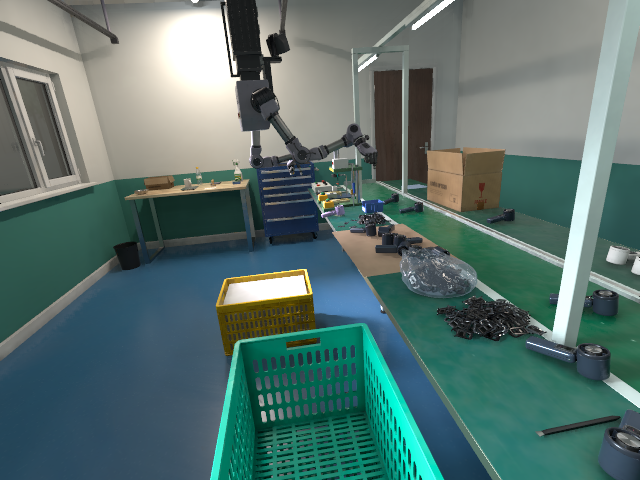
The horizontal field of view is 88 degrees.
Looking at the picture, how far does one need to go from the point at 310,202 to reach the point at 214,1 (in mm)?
2481

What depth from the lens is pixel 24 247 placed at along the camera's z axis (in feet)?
8.42

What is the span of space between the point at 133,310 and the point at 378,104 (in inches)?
142.83

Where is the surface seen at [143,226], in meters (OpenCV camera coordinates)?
(-2.316, -0.177, 4.312)

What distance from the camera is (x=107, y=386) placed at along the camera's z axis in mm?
1920

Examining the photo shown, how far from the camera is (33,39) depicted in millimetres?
2932

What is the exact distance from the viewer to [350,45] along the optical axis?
4.00m

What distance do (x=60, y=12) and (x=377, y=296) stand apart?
14.481 ft

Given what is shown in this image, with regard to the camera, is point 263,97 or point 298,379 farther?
point 263,97

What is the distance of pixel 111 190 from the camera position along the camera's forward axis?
400.1cm

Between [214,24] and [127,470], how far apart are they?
4.18 metres

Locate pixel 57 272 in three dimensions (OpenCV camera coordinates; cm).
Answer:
(-231.9, 28.7, 290.4)

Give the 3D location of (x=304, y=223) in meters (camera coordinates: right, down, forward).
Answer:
(-0.194, -0.207, 4.119)

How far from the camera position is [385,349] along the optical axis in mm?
2055

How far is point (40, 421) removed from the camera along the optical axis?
5.598ft

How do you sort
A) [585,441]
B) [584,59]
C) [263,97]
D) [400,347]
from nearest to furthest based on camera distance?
[585,441], [263,97], [400,347], [584,59]

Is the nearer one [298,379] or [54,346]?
[298,379]

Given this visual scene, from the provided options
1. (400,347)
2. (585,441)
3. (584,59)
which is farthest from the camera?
(584,59)

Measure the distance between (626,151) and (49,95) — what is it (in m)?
4.95

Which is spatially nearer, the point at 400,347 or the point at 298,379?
the point at 298,379

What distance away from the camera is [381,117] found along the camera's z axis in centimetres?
431.0

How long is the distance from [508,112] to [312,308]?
3.04 m

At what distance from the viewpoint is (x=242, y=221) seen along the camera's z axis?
4470 mm
